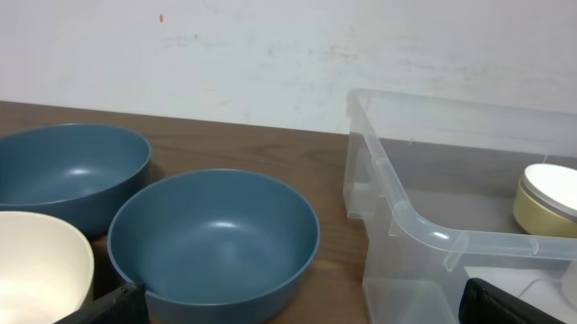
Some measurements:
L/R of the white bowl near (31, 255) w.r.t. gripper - Left
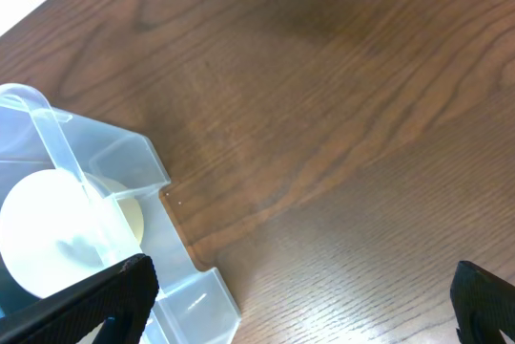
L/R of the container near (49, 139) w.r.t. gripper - Left
